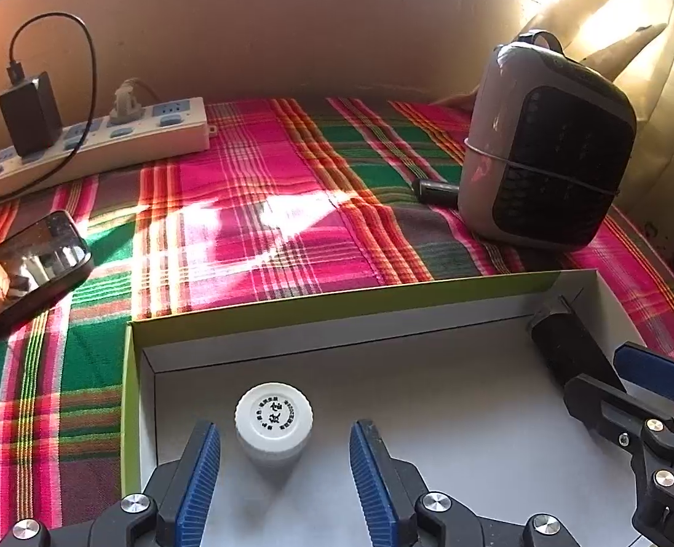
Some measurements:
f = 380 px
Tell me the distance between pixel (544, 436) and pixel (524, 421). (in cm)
1.3
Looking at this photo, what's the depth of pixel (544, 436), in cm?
14.5
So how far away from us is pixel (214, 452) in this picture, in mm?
102
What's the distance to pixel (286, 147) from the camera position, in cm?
30.0
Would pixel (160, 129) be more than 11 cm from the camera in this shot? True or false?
True.
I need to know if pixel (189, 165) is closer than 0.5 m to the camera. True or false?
True.
